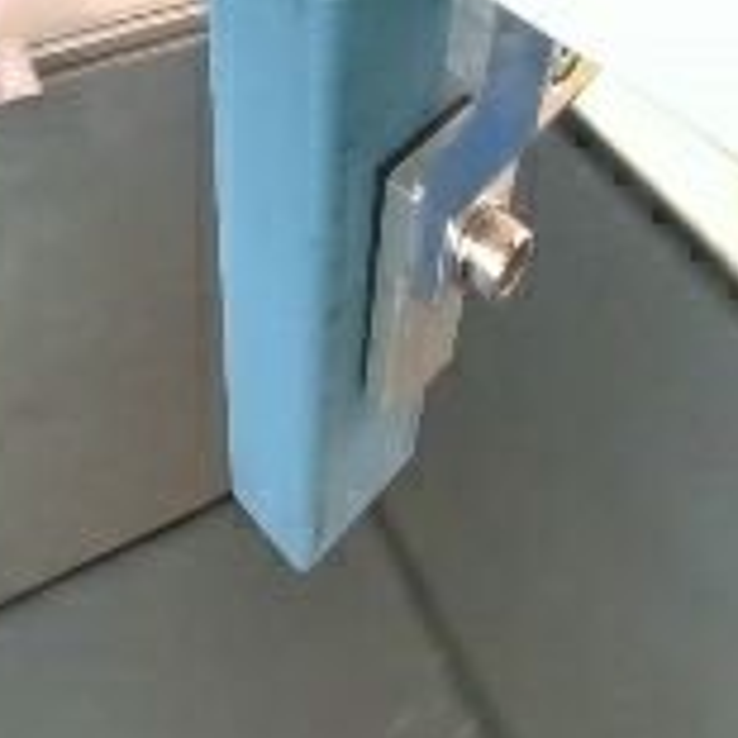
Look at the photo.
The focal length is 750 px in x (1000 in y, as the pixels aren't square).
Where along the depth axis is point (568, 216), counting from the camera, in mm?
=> around 439 mm
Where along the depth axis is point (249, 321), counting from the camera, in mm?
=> around 142 mm
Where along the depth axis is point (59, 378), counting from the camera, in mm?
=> around 427 mm
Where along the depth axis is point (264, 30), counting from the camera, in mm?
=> around 109 mm
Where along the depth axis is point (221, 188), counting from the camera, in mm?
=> around 131 mm
